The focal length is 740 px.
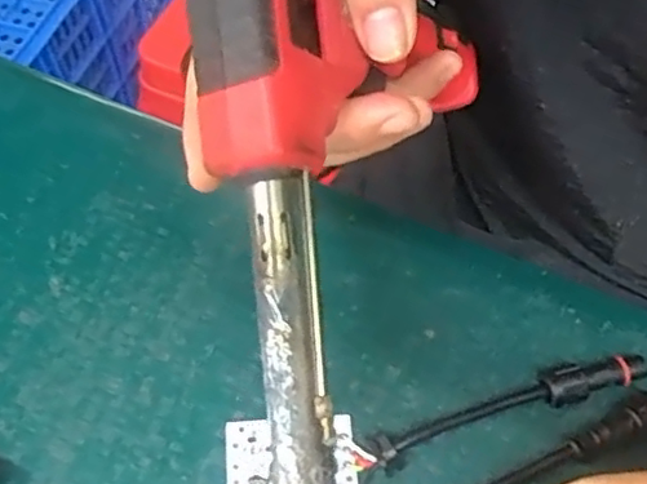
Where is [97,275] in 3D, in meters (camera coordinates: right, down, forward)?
(-0.085, 0.013, 0.278)

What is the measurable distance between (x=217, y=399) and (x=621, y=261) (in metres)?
0.199

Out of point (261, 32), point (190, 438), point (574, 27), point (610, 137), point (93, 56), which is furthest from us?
point (93, 56)

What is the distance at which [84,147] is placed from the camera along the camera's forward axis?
0.308 meters

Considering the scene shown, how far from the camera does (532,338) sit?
0.264 metres

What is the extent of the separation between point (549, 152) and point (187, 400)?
0.184m

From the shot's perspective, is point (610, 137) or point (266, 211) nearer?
point (266, 211)

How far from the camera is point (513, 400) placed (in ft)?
0.824

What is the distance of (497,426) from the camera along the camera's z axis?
248 millimetres

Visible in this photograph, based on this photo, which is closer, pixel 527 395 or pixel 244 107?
pixel 244 107

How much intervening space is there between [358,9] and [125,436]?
157 millimetres

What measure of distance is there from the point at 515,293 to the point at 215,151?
132mm

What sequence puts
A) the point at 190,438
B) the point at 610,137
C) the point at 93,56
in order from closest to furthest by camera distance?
the point at 190,438 < the point at 610,137 < the point at 93,56

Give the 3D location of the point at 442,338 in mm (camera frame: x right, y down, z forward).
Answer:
(42, 34, 265)

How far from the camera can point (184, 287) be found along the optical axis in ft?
0.902

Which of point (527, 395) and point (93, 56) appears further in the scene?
point (93, 56)

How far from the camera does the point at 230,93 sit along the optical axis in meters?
0.193

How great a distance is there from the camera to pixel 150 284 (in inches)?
10.85

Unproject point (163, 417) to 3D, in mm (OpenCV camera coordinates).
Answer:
(-55, 60, 251)

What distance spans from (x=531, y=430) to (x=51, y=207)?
19.9cm

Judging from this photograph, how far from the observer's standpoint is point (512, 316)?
0.269 m

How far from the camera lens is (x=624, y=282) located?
1.198ft
